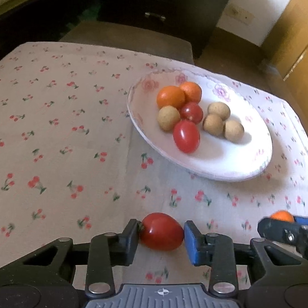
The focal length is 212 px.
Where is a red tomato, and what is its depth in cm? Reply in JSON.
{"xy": [160, 231], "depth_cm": 14.5}
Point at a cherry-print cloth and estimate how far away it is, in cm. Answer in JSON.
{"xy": [36, 143], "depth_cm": 18.7}
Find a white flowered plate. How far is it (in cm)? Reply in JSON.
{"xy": [231, 166], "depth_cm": 23.5}
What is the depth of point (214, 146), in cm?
25.1
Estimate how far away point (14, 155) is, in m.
0.172
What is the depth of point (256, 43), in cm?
115.1
